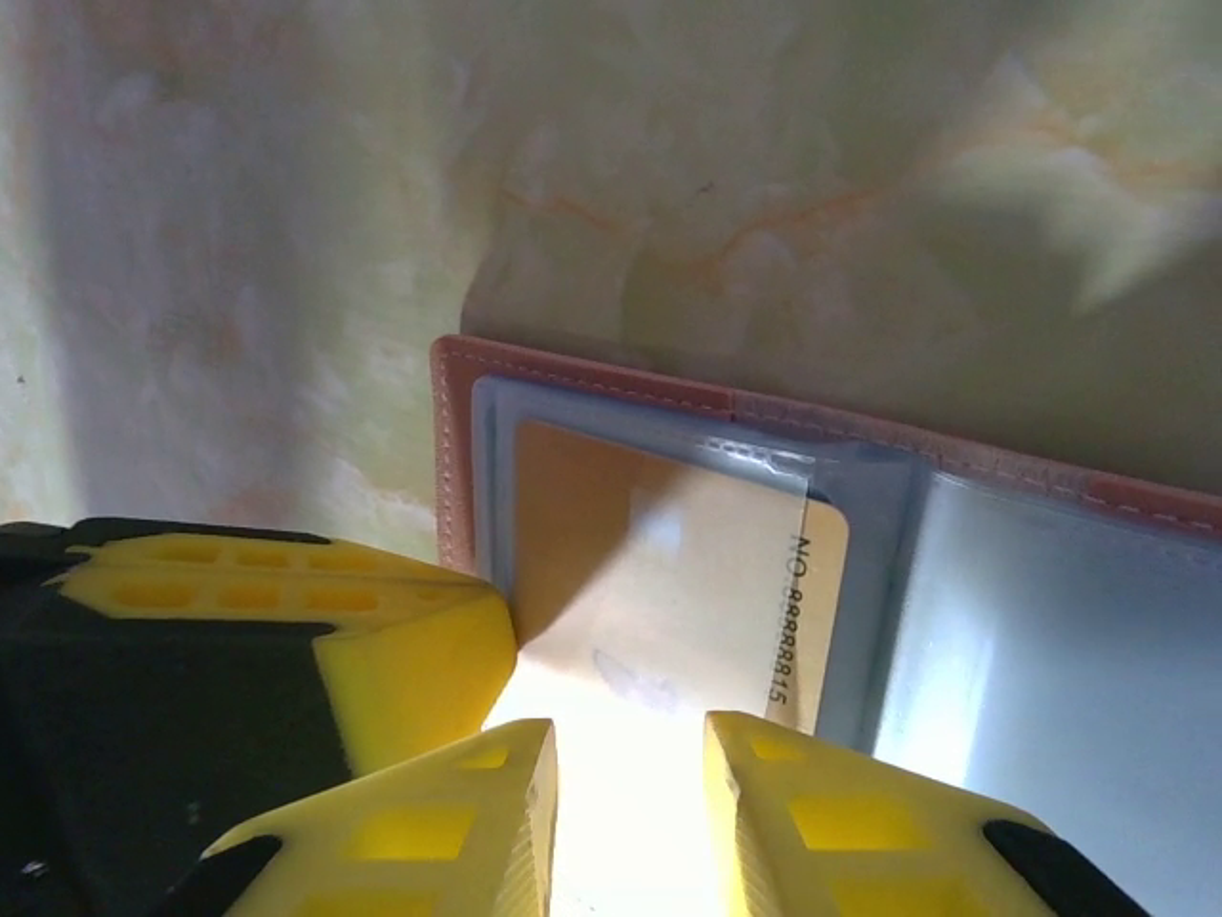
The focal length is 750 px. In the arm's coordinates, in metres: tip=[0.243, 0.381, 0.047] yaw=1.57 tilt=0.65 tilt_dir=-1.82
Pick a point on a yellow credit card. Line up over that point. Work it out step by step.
Yellow credit card: at (650, 574)
Where the gripper would land: (715, 672)
Offset right in the picture ≈ -0.011 m
Offset up in the picture ≈ 0.013 m
Picture right, in the arm's axes = (cos(yaw), sin(yaw)) = (cos(1.57), sin(1.57)) = (0.001, 1.000)
Picture up, in the arm's axes = (-sin(yaw), cos(yaw)) = (-1.000, 0.001)
Move = offset right · picture right + offset up · picture up = -0.011 · (0.001, 1.000) + 0.013 · (-1.000, 0.001) = (-0.013, -0.011) m
New position = tip + move = (0.243, 0.381) + (-0.013, -0.011) = (0.230, 0.370) m
Length of the move = √((-0.013)² + (-0.011)²) = 0.017 m
Lined up to begin with (within 0.02 m)? 0.017 < 0.02, so yes
